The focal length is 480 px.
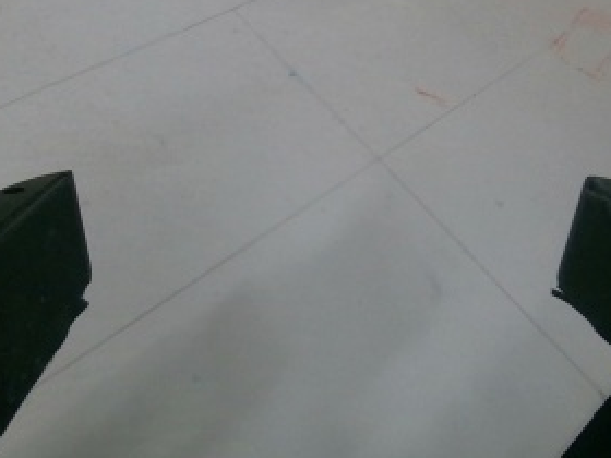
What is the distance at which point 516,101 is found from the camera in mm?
202

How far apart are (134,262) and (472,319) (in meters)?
0.11

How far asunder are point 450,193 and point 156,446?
0.13 meters

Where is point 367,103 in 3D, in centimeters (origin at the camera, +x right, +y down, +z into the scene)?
(2.4, -5.0, 18.9)

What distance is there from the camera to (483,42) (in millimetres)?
216

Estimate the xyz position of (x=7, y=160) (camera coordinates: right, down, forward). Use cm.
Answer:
(-9.9, -2.3, 15.4)

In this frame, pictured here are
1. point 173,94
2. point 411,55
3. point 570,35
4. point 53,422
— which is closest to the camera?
point 53,422

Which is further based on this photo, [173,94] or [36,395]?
[173,94]

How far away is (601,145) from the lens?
19.9cm

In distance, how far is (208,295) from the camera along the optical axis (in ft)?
0.47

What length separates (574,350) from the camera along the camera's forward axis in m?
0.15

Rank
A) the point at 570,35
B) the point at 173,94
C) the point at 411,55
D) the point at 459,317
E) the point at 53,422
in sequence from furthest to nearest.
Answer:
the point at 570,35, the point at 411,55, the point at 173,94, the point at 459,317, the point at 53,422

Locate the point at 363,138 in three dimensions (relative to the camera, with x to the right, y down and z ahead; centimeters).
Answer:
(2.2, -3.4, 18.1)

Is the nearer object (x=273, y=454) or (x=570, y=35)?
(x=273, y=454)

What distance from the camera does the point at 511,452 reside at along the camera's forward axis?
0.14 m

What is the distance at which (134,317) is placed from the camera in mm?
137

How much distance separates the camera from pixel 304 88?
0.19m

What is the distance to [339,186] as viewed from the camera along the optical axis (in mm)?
169

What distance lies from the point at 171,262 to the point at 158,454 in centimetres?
5.4

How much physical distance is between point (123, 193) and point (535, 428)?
148 mm

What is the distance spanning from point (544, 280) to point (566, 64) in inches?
4.45

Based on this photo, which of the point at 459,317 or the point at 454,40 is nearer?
the point at 459,317

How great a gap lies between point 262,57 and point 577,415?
168 millimetres
